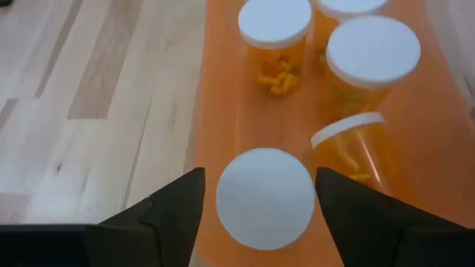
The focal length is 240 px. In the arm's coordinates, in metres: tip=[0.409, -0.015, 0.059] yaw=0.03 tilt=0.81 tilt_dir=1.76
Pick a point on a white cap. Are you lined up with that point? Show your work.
White cap: pixel (266, 190)
Where the gripper would land, going straight down: (261, 175)
Error right in the picture ~ 0.003 m
Error up in the picture ~ -0.009 m
Picture right, in the arm's axes = (cos(yaw), sin(yaw)) = (cos(0.03), sin(0.03)) = (1.000, 0.030)
Picture up, in the arm's axes = (-sin(yaw), cos(yaw)) = (-0.030, 1.000)
Move = error right * picture right + error up * picture up = 0.003 * (1.000, 0.030) + (-0.009) * (-0.030, 1.000) = (0.003, -0.009) m
Target = tip + move = (0.409, -0.015) + (0.003, -0.009) = (0.412, -0.024) m
Length of the move = sqrt(0.003**2 + (-0.009)**2) = 0.009 m
Lined up (within 0.02 m)? 0.009 < 0.02, so yes
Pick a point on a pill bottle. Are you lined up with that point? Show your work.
Pill bottle: pixel (373, 49)
Where the gripper would land, going straight down: (261, 175)
Error right in the picture ~ 0.063 m
Error up in the picture ~ 0.065 m
Picture right, in the arm's axes = (cos(yaw), sin(yaw)) = (cos(0.03), sin(0.03)) = (1.000, 0.030)
Picture up, in the arm's axes = (-sin(yaw), cos(yaw)) = (-0.030, 1.000)
Move = error right * picture right + error up * picture up = 0.063 * (1.000, 0.030) + 0.065 * (-0.030, 1.000) = (0.061, 0.067) m
Target = tip + move = (0.409, -0.015) + (0.061, 0.067) = (0.470, 0.052) m
Length of the move = sqrt(0.061**2 + 0.067**2) = 0.091 m
Lined up (within 0.02 m)? 0.091 >= 0.02, so no
